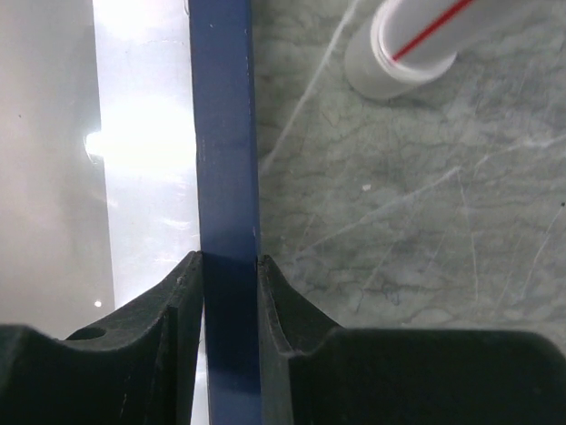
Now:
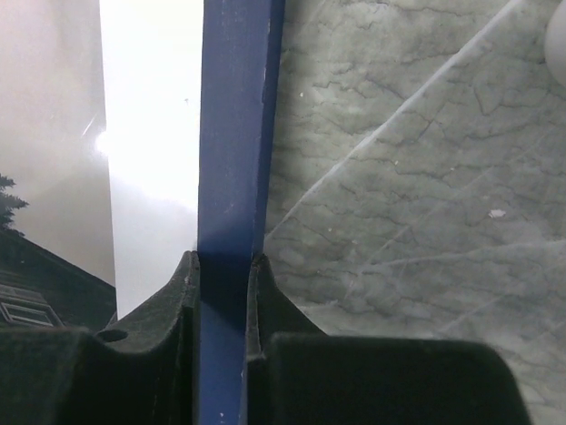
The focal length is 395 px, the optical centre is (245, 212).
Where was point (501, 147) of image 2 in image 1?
[351, 144]
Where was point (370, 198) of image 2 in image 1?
[283, 202]
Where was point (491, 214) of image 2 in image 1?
[363, 189]
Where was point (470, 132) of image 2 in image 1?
[329, 139]
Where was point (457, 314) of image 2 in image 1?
[371, 269]
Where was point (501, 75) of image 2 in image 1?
[334, 101]
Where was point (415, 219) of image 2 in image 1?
[317, 207]
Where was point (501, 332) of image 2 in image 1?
[404, 273]
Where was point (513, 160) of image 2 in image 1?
[361, 150]
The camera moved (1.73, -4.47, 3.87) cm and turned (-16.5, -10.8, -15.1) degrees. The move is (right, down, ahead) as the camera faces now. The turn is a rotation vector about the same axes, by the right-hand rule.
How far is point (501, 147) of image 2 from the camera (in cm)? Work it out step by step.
In image 1: (351, 144)
Lens distortion: small
Corrected for the turn = (351, 144) rotated by (16.5, 10.8, 15.1) degrees = (484, 55)
Disparity in y = 55 - 147 = -92 px
Pixels from centre = 55 - 212 = -157 px
Depth = (focal length * move down - pixels from centre * move ahead) / disparity = (395 * (-4.47) - (-157) * 3.87) / (-92) = (-1765.65 - (-607.59)) / (-92) = -1158.06 / (-92) = 12.6 cm
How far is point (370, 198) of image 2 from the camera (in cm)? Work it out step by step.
In image 1: (283, 202)
Lens distortion: small
Corrected for the turn = (283, 202) rotated by (16.5, 10.8, 15.1) degrees = (381, 104)
Disparity in y = 104 - 198 = -94 px
Pixels from centre = 104 - 212 = -108 px
Depth = (focal length * move down - pixels from centre * move ahead) / disparity = (395 * (-4.47) - (-108) * 3.87) / (-94) = (-1765.65 - (-417.96)) / (-94) = -1347.69 / (-94) = 14.3 cm
